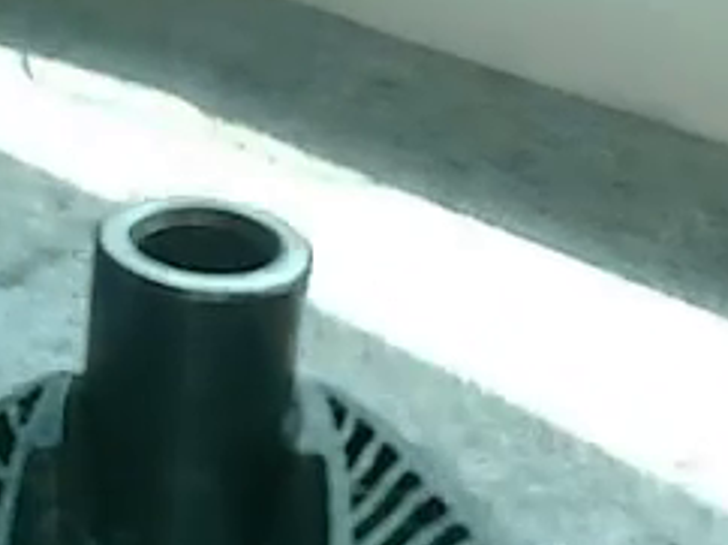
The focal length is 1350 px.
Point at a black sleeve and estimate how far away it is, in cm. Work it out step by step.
Location: (197, 317)
Opposite edges: (88, 406), (282, 430)
Size in the image = sqrt((282 - 88)**2 + (430 - 406)**2) = 195 px
True size ~ 1.7 cm
Depth = focal length * true size / size in the image = 1350 * 1.7 / 195 = 11.8 cm
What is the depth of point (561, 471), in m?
0.33
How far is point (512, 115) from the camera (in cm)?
50.1
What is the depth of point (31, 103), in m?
0.49
